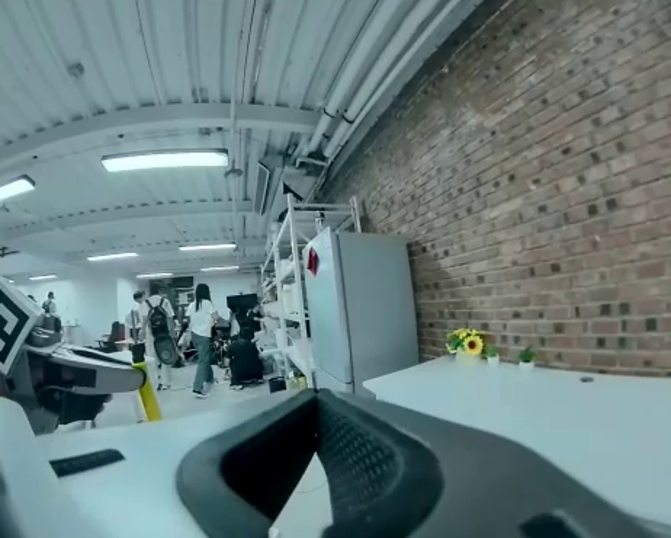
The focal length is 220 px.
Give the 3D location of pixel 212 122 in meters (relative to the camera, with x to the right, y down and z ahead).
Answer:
(-1.013, -1.271, 1.530)

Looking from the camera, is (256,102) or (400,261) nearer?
(400,261)

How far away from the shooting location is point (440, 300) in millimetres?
1216

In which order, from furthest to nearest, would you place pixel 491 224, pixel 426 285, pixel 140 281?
pixel 140 281
pixel 426 285
pixel 491 224

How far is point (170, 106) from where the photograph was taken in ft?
4.461

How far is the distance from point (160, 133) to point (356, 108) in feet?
6.222

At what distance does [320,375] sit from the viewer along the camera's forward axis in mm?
1370

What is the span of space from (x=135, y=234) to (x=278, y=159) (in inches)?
127.89

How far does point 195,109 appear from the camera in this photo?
4.727ft

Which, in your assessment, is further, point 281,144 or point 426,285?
point 281,144

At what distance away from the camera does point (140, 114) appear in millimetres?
1245

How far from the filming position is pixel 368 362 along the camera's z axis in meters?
1.122

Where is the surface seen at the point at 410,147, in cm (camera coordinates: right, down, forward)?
(50.2, -80.6, 134.8)

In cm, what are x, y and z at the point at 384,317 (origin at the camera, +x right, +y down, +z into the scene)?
(27.7, 27.2, 121.1)

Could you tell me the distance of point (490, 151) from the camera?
0.872 m

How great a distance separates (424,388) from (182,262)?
432.6 cm

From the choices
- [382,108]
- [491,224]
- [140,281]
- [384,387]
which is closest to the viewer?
[384,387]

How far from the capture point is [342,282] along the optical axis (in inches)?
44.68

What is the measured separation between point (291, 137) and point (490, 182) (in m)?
2.029

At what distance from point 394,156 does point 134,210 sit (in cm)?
377.7

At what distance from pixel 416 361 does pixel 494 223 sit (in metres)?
0.892

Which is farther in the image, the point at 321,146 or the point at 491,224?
the point at 321,146

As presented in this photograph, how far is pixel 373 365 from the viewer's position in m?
1.135
